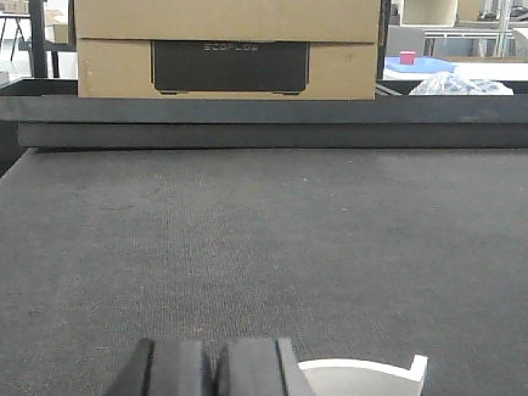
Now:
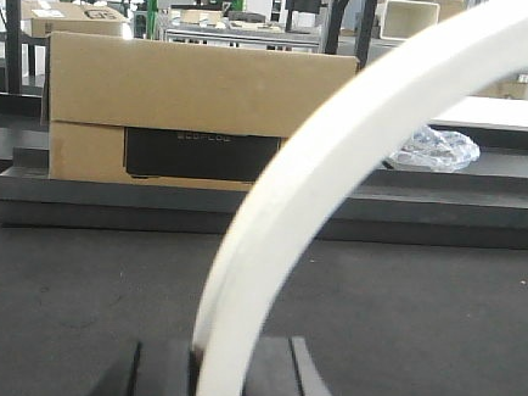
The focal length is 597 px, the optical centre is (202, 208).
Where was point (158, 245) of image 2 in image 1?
[191, 157]
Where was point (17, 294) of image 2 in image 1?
[53, 191]
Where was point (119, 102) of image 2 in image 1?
[144, 15]
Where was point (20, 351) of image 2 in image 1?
[59, 225]
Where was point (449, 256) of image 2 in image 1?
[493, 154]
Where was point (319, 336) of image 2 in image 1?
[364, 207]
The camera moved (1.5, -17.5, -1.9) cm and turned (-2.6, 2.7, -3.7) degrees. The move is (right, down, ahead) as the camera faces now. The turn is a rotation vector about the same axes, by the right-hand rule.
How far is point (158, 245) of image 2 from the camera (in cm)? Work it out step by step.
In image 1: (191, 157)
Lens distortion: small
Corrected for the turn = (191, 157) rotated by (2.6, -2.7, 3.7) degrees = (167, 128)
Parallax in y = 128 - 245 = -117 px
Pixels from centre = 128 - 208 = -80 px
Depth = (focal length * move down - pixels from centre * move ahead) / parallax = (597 * (-17.5) - (-80) * (-1.9)) / (-117) = (-10447.5 - 152) / (-117) = -10599.5 / (-117) = 90.6 cm
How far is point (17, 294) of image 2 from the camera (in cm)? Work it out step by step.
In image 1: (53, 191)
Lens distortion: small
Corrected for the turn = (53, 191) rotated by (2.6, -2.7, 3.7) degrees = (25, 153)
Parallax in y = 153 - 294 = -141 px
Pixels from centre = 153 - 208 = -55 px
Depth = (focal length * move down - pixels from centre * move ahead) / parallax = (597 * (-17.5) - (-55) * (-1.9)) / (-141) = (-10447.5 - 104.5) / (-141) = -10552 / (-141) = 74.8 cm
